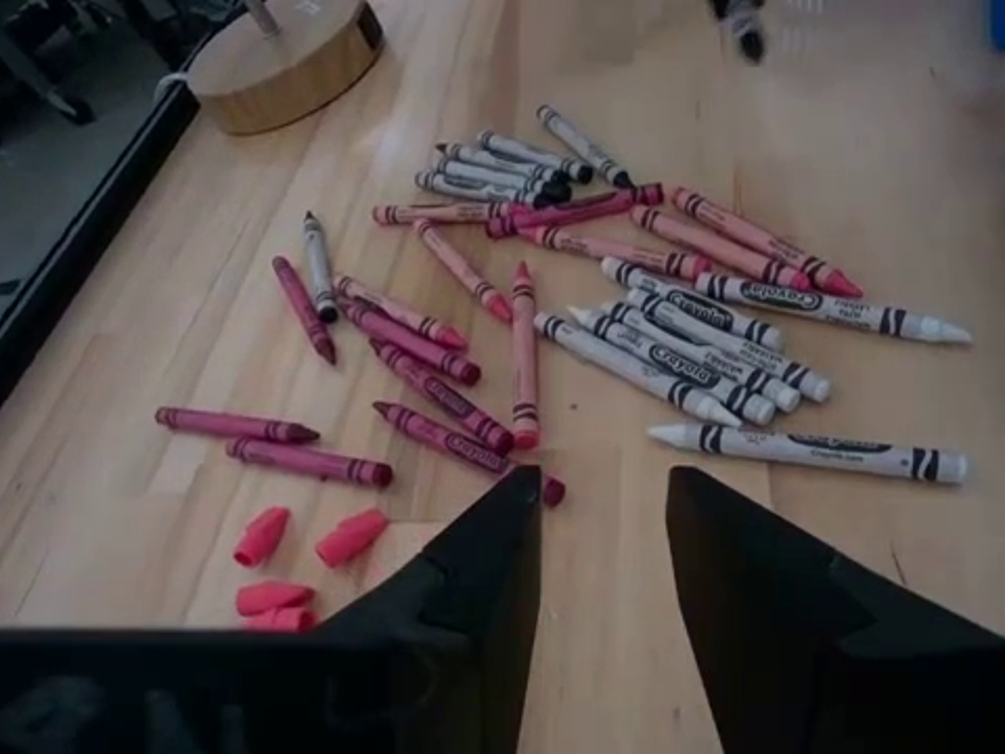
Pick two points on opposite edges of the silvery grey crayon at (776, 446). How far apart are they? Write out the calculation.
Physical size ≈ 9.2 cm
Endpoints: (649, 432), (965, 469)
Size in pixels = √((965 - 649)² + (469 - 432)²) = 318 px
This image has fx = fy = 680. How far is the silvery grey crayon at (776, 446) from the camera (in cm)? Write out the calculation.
Distance from the camera = focal length × physical size / size in pixels = 680 × 9.2 / 318 = 19.7 cm
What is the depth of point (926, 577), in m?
0.18
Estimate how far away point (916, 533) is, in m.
0.19
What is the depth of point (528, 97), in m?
0.38
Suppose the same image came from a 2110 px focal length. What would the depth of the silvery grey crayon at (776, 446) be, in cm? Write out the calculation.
Distance from the camera = focal length × physical size / size in pixels = 2110 × 9.2 / 318 = 61.0 cm
